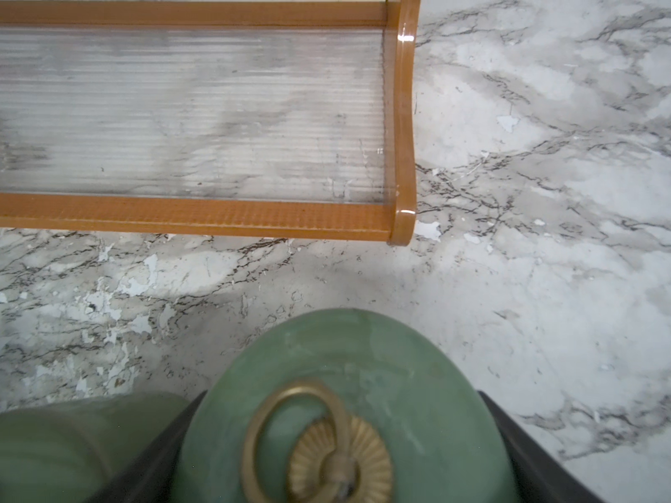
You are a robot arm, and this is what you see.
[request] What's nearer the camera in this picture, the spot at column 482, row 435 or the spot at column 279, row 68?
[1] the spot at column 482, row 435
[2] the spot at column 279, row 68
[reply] 1
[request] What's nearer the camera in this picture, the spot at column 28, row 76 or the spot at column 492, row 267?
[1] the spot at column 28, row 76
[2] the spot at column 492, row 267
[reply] 2
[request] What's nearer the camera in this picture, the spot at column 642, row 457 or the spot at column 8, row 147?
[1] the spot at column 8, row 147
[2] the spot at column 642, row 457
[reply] 2
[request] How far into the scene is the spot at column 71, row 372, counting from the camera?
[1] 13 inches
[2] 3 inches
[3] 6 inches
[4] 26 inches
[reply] 3
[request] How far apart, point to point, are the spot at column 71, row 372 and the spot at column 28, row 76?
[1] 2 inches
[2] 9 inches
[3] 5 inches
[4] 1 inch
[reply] 2
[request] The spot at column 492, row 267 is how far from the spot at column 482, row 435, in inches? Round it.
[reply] 5 inches
